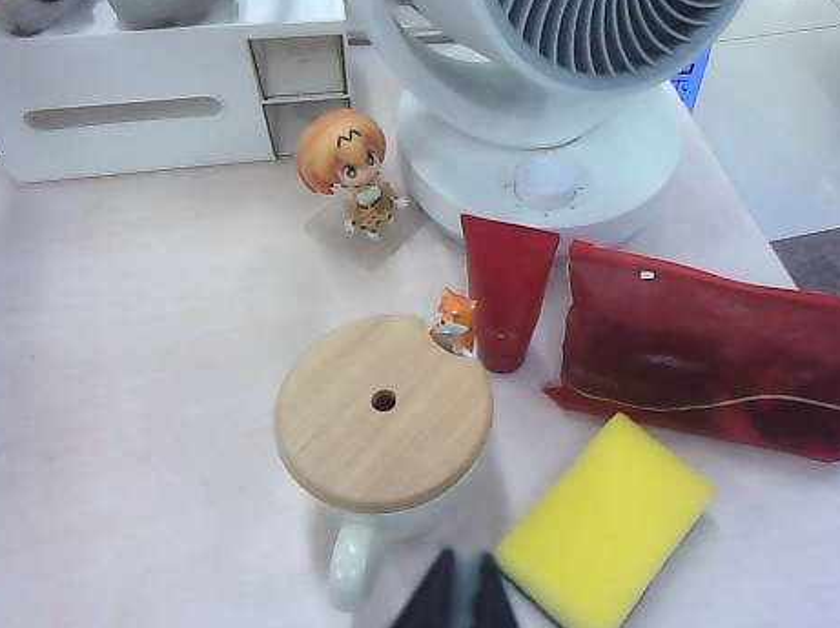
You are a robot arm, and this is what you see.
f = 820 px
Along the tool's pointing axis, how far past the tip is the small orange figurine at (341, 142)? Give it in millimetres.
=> Around 396 mm forward.
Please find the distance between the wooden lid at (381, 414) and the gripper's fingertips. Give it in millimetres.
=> Close to 317 mm.
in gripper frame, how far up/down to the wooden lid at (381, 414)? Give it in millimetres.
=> The up/down offset of the wooden lid at (381, 414) from the tool axis, in the gripper's frame, is 194 mm down.
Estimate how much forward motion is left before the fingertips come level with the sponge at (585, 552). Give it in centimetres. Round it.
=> The sponge at (585, 552) is 22 cm ahead.
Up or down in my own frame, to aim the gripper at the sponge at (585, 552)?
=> To aim directly at the sponge at (585, 552), the end effector must shift, in its own frame, down.
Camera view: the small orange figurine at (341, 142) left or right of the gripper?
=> Hmm, left.
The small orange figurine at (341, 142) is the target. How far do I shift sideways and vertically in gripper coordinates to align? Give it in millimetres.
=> Move the gripper 118 mm left and 119 mm down.
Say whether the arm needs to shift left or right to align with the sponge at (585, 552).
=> Hmm, right.
